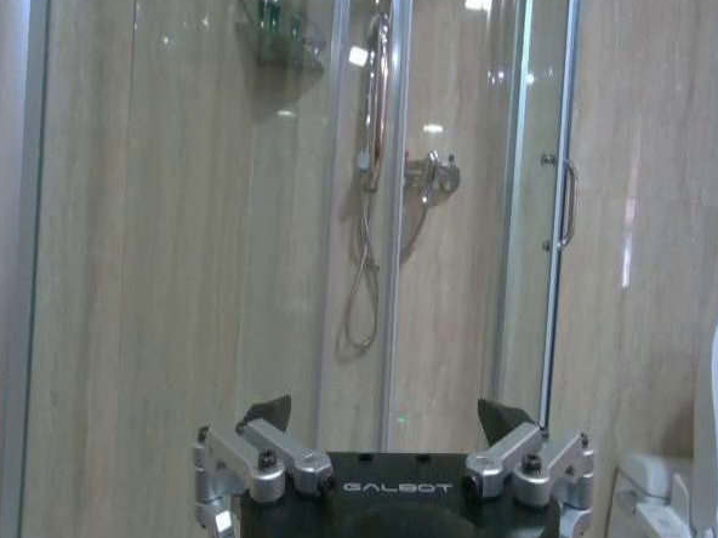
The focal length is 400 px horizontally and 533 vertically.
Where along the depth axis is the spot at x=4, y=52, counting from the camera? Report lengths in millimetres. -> 425 millimetres
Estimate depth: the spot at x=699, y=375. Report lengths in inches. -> 38.5 inches
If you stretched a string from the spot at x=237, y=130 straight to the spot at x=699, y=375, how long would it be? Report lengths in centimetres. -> 130.6 centimetres
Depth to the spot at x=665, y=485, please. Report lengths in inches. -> 41.7 inches
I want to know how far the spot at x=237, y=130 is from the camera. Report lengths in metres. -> 1.121 metres
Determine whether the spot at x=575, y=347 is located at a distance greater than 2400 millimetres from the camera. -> No
